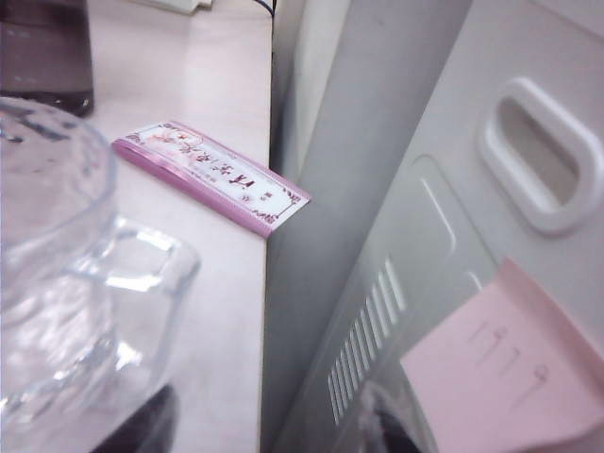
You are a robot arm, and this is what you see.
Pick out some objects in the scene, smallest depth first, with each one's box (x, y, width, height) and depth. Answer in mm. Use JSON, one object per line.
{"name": "pink sticky note", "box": [401, 260, 203, 193], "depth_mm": 173}
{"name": "white plastic object", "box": [478, 77, 126, 157], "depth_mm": 182}
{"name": "white plastic object", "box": [274, 0, 330, 453], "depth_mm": 253}
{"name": "dark glass bottle", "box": [0, 0, 93, 116], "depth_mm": 275}
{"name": "pink paper packet", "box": [111, 121, 199, 117], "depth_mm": 291}

